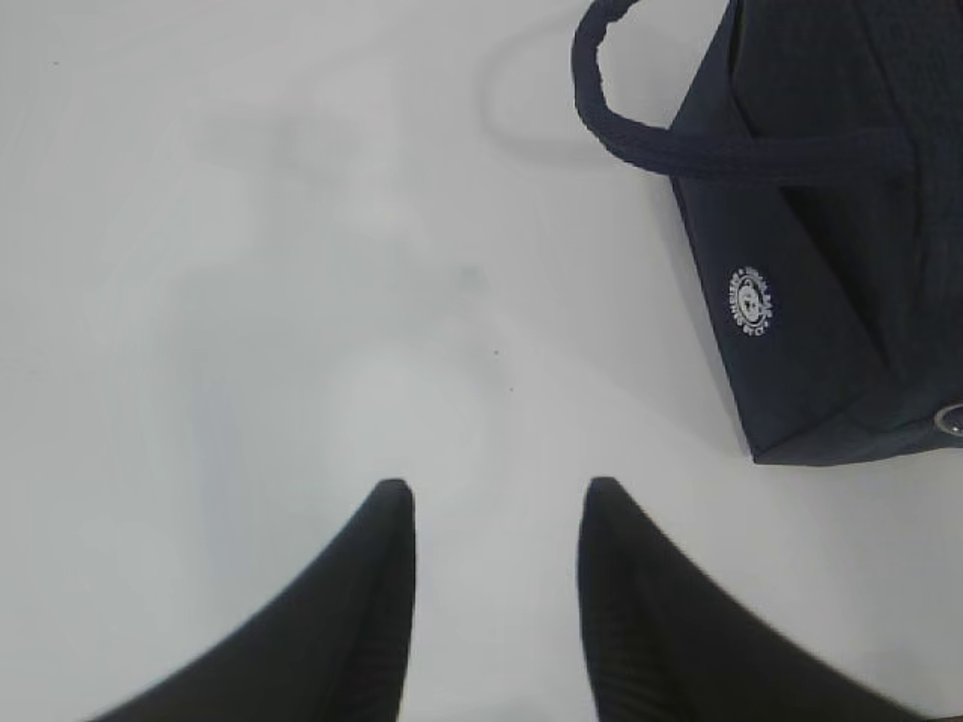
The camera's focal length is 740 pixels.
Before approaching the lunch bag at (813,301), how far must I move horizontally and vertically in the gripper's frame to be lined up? 13.6 cm to the right and 2.6 cm down
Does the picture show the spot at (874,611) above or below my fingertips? below
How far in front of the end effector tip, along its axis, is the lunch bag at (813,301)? 19.7 cm
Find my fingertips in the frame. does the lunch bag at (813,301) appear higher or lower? higher
